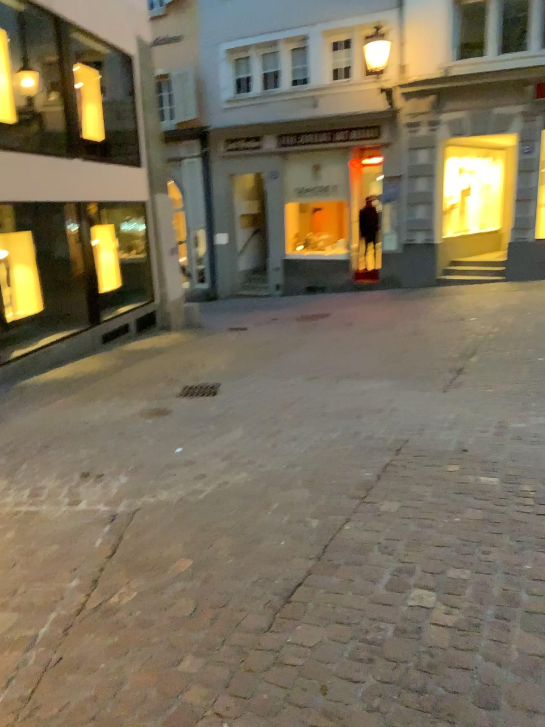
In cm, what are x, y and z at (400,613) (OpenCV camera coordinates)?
(45, 91, 212)

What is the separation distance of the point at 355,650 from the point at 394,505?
1090mm

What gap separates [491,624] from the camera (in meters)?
2.00

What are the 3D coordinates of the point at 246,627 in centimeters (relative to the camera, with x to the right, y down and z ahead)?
(-9, 97, 216)

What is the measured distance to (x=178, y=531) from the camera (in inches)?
117

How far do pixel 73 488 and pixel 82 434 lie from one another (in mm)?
1095

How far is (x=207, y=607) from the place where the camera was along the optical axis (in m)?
2.32

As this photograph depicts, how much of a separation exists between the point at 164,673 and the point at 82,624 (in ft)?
1.57

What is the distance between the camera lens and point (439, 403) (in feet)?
15.1

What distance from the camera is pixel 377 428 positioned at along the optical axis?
4.18m

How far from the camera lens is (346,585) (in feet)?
7.71

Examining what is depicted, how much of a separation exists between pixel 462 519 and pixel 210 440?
82.1 inches

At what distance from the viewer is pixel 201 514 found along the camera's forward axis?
3.15m

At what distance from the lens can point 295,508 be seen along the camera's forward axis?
310 centimetres

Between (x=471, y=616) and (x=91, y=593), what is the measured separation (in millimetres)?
1494

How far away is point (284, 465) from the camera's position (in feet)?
12.2

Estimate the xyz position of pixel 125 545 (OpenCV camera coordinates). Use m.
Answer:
(-0.70, 0.90, 2.88)
